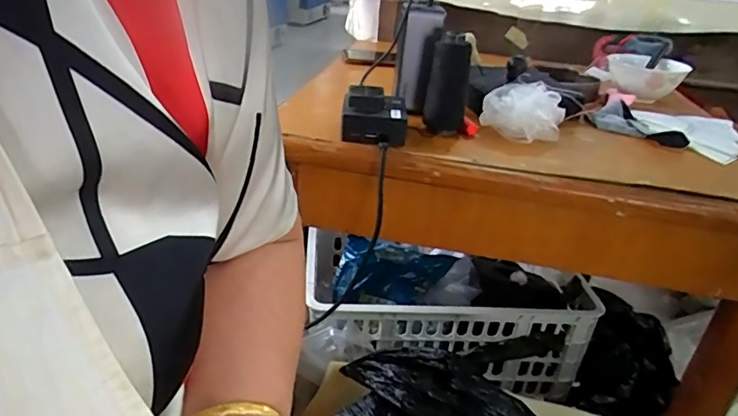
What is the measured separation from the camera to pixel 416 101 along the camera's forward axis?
644 millimetres

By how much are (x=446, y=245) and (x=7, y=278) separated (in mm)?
486

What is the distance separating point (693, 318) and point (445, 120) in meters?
0.760

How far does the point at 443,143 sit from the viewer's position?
1.887 feet

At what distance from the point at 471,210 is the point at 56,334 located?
18.07 inches

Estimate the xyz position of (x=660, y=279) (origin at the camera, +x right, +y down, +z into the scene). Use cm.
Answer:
(31.4, 7.7, 55.4)

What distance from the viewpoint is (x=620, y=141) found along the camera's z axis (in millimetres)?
656

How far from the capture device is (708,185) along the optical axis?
1.771 feet

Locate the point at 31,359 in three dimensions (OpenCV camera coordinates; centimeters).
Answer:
(-9.8, 4.4, 14.9)

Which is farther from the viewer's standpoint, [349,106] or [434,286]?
[434,286]

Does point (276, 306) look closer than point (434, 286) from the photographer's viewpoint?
Yes

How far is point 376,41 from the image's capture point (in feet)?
3.506

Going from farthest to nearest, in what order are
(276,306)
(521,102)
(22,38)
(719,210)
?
(521,102) → (719,210) → (276,306) → (22,38)

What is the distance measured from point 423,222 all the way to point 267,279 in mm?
298

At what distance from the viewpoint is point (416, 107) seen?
64.5cm

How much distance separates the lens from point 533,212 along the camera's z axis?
1.701ft

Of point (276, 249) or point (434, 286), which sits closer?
point (276, 249)

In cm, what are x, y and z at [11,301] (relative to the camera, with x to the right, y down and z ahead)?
(-10.0, 2.6, 14.4)

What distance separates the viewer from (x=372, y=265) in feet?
2.821

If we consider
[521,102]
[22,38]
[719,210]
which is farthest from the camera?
[521,102]

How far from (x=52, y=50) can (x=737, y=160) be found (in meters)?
0.708

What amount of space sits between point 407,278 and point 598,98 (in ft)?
1.367

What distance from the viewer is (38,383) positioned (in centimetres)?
15.1
